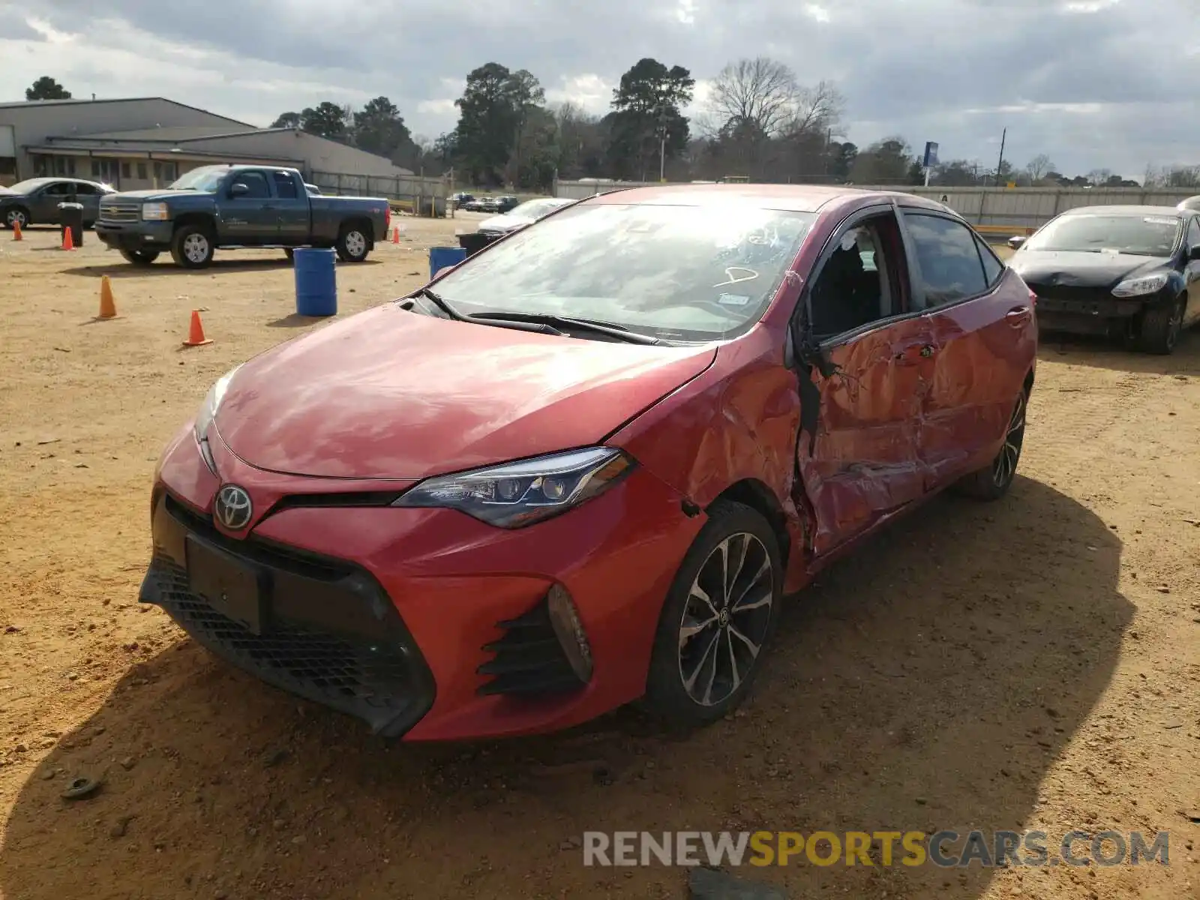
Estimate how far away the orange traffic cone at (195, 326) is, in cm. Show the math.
Edges: (195, 309), (195, 346)
Real size ≈ 38.4 cm
Size in the image = 346 − 309 = 37 px
Focal length ≈ 910 px
Depth = focal length × real size ÷ size in the image = 910 × 38.4 ÷ 37 = 944.4 cm
